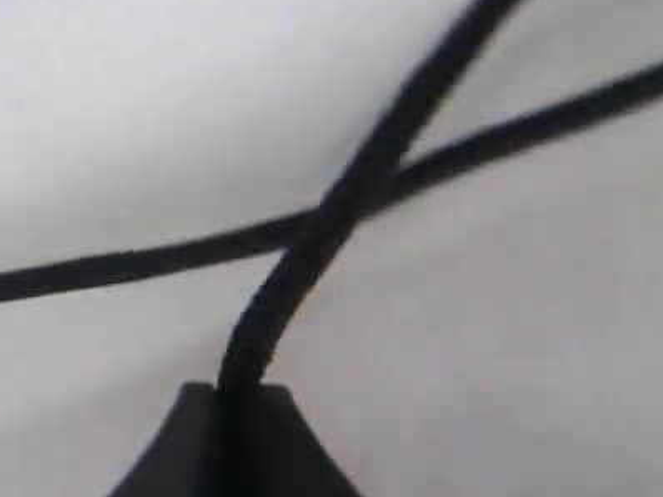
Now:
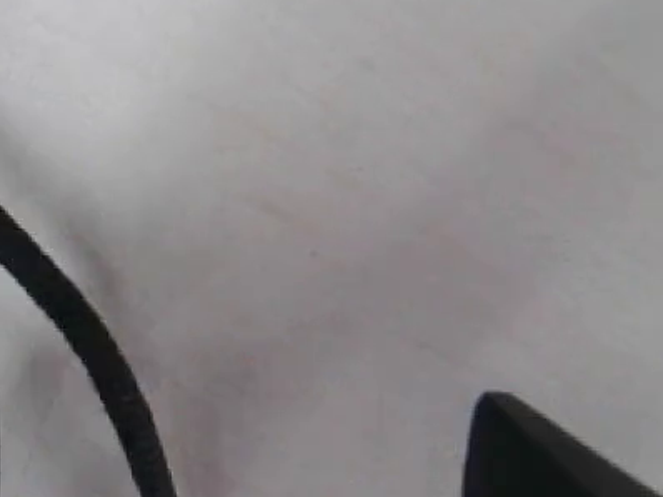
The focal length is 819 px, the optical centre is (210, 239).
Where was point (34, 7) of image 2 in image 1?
out of view
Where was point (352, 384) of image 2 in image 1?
out of view
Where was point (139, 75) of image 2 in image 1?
out of view
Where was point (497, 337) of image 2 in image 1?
out of view
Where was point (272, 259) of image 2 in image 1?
out of view
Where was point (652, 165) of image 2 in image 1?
out of view
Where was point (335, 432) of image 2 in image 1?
out of view
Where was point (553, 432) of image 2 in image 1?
on the gripper
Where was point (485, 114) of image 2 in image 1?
out of view
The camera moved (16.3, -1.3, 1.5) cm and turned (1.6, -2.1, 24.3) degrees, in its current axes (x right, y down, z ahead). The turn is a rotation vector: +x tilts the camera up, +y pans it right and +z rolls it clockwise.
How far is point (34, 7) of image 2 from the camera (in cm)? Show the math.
In image 1: out of view, so can't triangulate
Depth ≈ 14.2 cm
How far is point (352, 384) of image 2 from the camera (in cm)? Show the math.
In image 1: out of view, so can't triangulate
Depth ≈ 15.6 cm
